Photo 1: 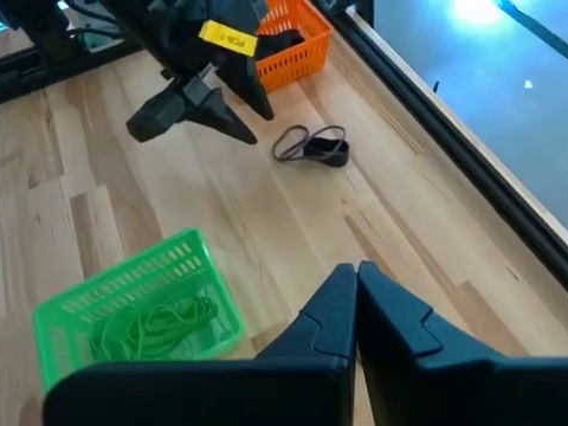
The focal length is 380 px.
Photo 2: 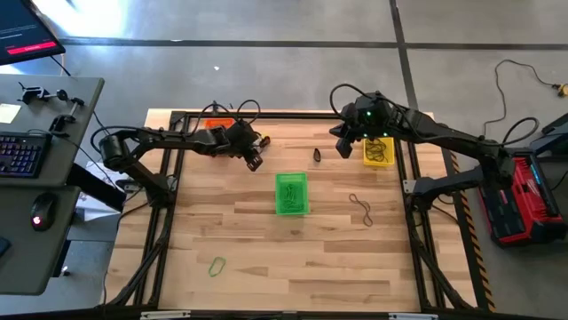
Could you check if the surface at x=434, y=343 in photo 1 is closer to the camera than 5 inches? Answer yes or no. yes
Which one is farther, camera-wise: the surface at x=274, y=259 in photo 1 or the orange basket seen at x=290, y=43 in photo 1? the orange basket seen at x=290, y=43 in photo 1
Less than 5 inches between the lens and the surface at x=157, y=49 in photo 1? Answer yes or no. no
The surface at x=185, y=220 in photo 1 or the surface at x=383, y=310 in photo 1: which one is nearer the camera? the surface at x=383, y=310 in photo 1
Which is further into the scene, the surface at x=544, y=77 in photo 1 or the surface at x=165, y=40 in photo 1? the surface at x=544, y=77 in photo 1
